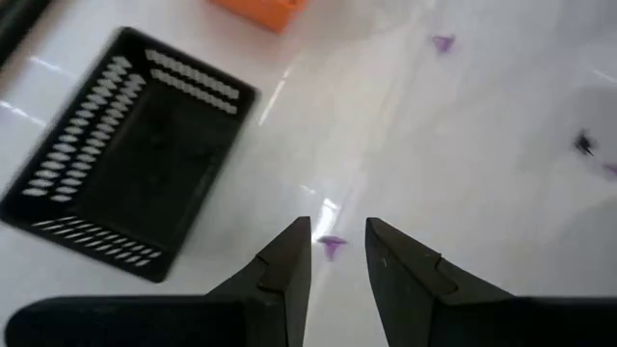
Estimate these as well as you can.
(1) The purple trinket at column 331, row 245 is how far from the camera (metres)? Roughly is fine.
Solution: 0.29 metres
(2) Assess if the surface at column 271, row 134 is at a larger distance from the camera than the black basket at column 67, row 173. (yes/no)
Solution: yes
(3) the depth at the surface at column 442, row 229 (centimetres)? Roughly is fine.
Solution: 31 centimetres
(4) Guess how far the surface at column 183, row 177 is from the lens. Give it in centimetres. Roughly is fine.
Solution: 26 centimetres
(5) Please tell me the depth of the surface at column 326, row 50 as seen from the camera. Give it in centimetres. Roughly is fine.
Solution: 32 centimetres
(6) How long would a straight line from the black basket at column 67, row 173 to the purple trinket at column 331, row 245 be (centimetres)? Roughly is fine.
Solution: 22 centimetres
